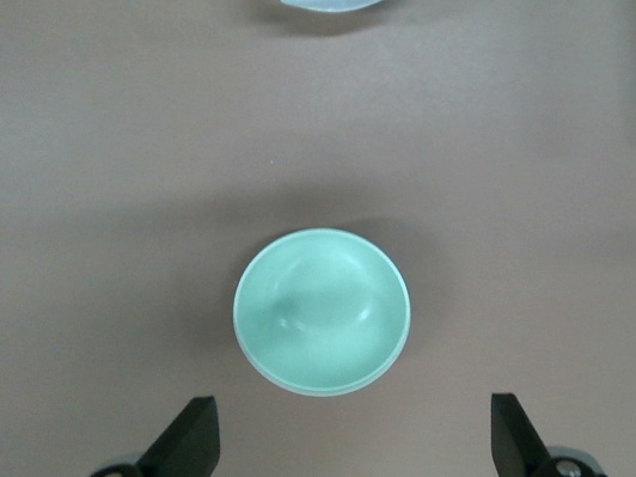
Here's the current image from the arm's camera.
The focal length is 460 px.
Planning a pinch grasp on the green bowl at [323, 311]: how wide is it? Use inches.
~5.5 inches
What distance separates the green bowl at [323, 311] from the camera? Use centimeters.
~39.3 centimeters
